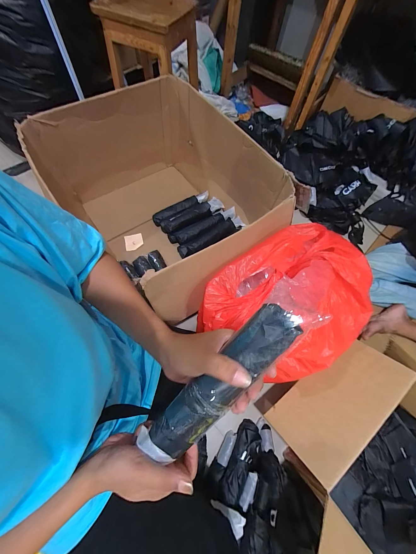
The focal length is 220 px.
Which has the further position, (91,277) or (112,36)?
(112,36)

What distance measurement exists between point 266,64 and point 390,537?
200.2 cm

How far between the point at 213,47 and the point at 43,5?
918 millimetres

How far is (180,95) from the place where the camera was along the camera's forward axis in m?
0.822

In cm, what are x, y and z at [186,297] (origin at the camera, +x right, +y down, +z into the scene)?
(-6.0, 5.6, 59.5)

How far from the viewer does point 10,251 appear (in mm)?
212

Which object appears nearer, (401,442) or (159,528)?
(159,528)

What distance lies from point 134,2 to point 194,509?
143.5 centimetres

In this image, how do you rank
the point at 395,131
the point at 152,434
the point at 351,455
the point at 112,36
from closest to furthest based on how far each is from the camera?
the point at 152,434 < the point at 351,455 < the point at 112,36 < the point at 395,131

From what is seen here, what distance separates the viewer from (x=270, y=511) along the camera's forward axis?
1.753ft

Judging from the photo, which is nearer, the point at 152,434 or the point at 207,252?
the point at 152,434

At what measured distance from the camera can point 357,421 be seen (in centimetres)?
51.9

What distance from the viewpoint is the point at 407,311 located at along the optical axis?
32.47 inches

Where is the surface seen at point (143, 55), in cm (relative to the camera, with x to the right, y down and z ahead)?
(-31.8, -109.2, 108.0)

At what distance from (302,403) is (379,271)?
59.3 centimetres

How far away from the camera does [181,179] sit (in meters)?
1.141

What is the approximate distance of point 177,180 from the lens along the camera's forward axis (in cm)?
114.2

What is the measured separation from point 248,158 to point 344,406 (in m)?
0.803

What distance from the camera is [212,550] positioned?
40.4cm

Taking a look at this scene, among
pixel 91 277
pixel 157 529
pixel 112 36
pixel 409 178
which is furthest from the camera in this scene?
pixel 409 178

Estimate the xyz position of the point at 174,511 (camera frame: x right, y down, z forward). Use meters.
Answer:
(-0.068, 0.480, 0.448)

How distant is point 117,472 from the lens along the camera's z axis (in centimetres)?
27.0

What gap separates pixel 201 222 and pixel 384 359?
2.507 feet
